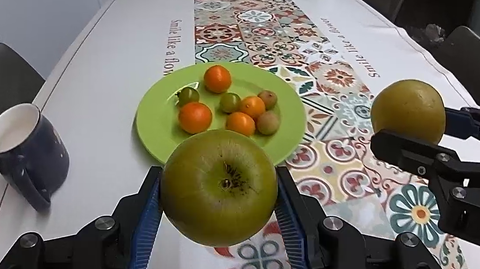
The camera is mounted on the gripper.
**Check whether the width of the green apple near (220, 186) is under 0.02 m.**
No.

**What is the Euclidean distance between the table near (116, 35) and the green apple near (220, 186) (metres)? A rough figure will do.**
Straight line: 0.57 m.

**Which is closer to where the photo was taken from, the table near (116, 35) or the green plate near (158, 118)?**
The green plate, by the look of it.

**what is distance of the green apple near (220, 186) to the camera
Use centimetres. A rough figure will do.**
Close to 10 cm.

